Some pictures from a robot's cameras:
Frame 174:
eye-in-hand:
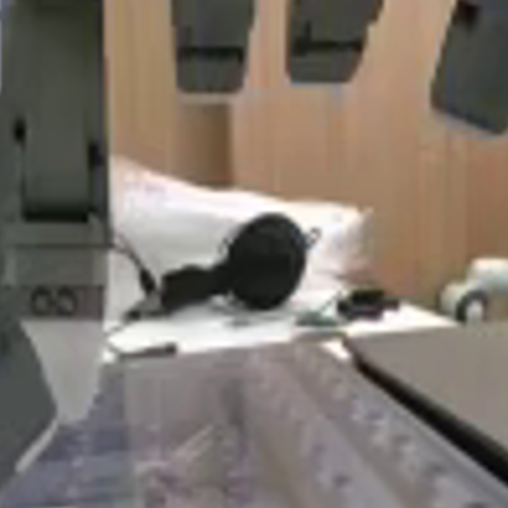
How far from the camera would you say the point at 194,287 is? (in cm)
98.9
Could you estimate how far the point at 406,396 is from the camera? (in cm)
29.1
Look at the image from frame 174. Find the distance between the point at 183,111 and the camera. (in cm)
269.6
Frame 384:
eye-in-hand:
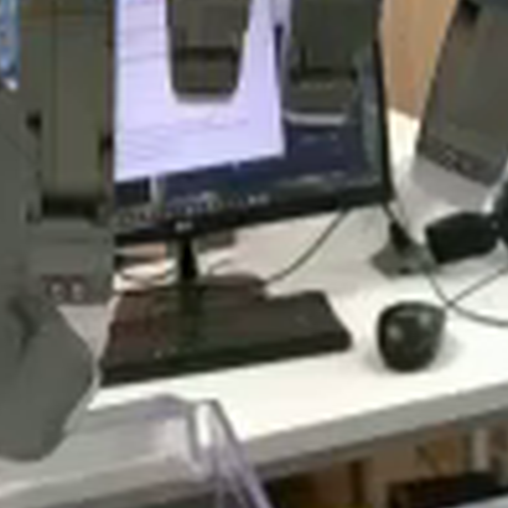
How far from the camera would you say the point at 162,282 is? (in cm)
104.6
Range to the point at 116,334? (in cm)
82.4
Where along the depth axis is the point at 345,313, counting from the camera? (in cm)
85.9
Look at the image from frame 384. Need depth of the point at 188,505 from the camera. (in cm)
23.8
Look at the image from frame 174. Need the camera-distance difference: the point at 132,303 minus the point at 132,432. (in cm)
91.1
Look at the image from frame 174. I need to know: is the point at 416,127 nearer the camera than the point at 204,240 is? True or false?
false
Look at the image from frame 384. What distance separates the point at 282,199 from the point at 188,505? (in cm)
70.6
